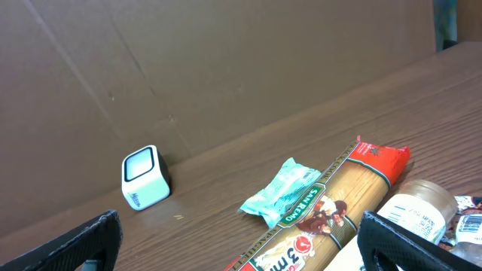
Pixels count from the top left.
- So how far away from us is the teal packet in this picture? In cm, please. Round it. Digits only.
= 34
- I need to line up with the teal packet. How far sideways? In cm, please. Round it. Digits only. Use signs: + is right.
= 4
